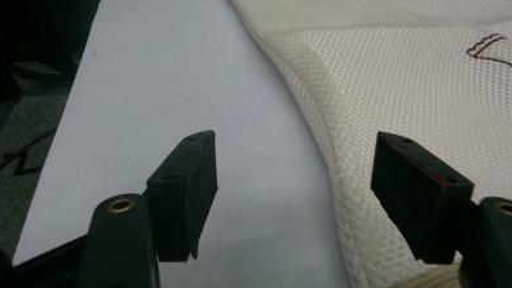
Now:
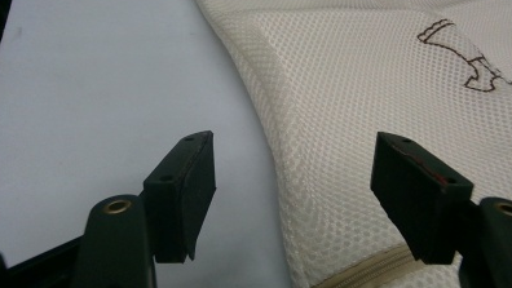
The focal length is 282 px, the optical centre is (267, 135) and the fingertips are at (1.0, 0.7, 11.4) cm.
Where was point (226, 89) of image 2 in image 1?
[276, 102]
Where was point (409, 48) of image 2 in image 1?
[458, 63]
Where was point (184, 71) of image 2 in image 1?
[235, 86]
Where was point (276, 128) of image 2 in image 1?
[328, 135]
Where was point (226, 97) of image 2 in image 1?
[276, 109]
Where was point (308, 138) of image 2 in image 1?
[360, 146]
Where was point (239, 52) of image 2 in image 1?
[289, 66]
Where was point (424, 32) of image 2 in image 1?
[474, 47]
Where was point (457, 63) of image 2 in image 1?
out of view
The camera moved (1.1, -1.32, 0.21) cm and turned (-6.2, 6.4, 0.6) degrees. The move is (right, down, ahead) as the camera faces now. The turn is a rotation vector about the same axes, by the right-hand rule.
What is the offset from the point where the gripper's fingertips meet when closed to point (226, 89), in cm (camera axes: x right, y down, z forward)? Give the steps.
In image 1: (276, 102)
Lens distortion: small
With the camera's turn undone = (276, 102) rotated by (6.2, -6.4, -0.6) degrees = (244, 70)
Parallax in y = 70 - 89 = -19 px
Pixels from centre = 70 - 135 = -65 px
Depth = (focal length * move down - pixels from centre * move ahead) / parallax = (282 * (-1.32) - (-65) * 0.21) / (-19) = (-372.24 - (-13.65)) / (-19) = -358.59 / (-19) = 18.9 cm
Right of the camera = (x - centre x) * depth / focal length = (226 - 267) * 18.9 / 282 = -2.7 cm
Down from the camera = (y - centre y) * depth / focal length = (89 - 135) * 18.9 / 282 = -3.1 cm
Offset = (right, down, depth) - fingertips = (-2.7, -3.1, 18.9) - (1.0, 0.7, 11.4) = (-3.7, -3.8, 7.5) cm
Between the fingers? no
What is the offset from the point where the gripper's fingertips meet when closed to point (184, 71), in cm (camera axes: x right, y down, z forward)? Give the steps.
In image 1: (235, 86)
Lens distortion: small
With the camera's turn undone = (235, 86) rotated by (6.2, -6.4, -0.6) degrees = (201, 53)
Parallax in y = 53 - 71 = -18 px
Pixels from centre = 53 - 135 = -82 px
Depth = (focal length * move down - pixels from centre * move ahead) / parallax = (282 * (-1.32) - (-82) * 0.21) / (-18) = (-372.24 - (-17.22)) / (-18) = -355.02 / (-18) = 19.7 cm
Right of the camera = (x - centre x) * depth / focal length = (184 - 267) * 19.7 / 282 = -5.8 cm
Down from the camera = (y - centre y) * depth / focal length = (71 - 135) * 19.7 / 282 = -4.5 cm
Offset = (right, down, depth) - fingertips = (-5.8, -4.5, 19.7) - (1.0, 0.7, 11.4) = (-6.8, -5.2, 8.3) cm
Between the fingers? no
